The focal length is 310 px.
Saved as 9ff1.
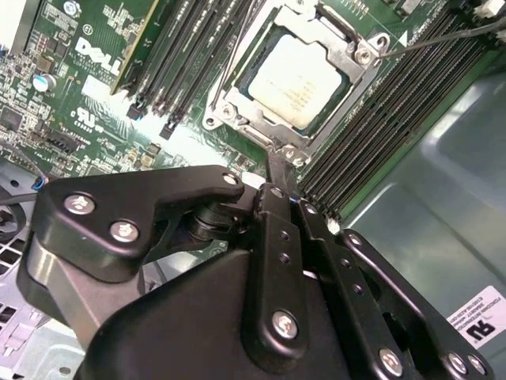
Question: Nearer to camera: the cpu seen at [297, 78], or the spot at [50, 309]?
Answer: the spot at [50, 309]

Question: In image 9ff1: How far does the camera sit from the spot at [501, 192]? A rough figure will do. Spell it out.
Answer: fifteen centimetres

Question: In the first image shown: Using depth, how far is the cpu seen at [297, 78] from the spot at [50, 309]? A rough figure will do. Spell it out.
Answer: sixteen centimetres

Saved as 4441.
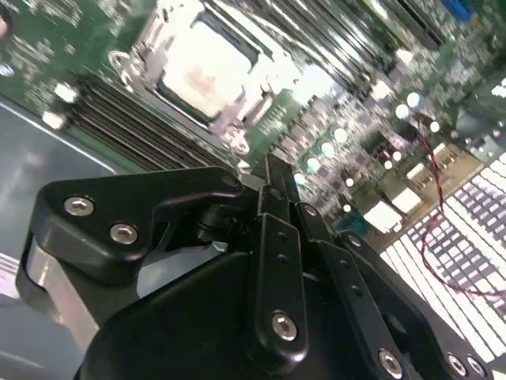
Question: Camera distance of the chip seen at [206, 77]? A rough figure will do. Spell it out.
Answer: nineteen centimetres

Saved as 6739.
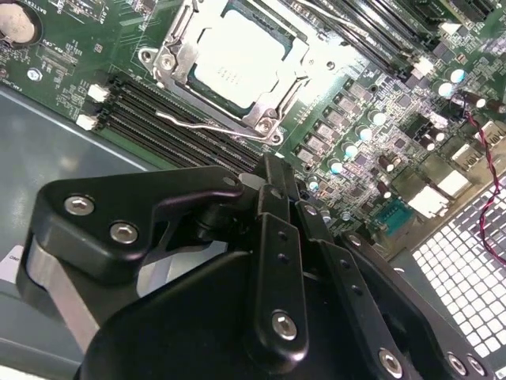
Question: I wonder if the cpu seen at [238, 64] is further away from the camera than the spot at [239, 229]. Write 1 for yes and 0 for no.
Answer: 1

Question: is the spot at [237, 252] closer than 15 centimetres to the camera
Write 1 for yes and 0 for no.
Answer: 1

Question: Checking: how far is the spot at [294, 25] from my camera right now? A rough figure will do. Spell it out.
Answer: eighteen centimetres

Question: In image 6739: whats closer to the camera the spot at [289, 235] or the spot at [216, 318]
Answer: the spot at [216, 318]

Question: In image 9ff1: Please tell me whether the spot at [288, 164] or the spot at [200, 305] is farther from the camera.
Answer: the spot at [288, 164]

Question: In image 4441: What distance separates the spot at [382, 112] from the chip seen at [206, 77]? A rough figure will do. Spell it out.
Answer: twelve centimetres

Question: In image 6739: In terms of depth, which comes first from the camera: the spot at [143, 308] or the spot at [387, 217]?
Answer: the spot at [143, 308]

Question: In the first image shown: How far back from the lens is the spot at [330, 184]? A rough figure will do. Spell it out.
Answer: twenty-two centimetres

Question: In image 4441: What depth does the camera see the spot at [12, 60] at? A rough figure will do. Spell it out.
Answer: nineteen centimetres

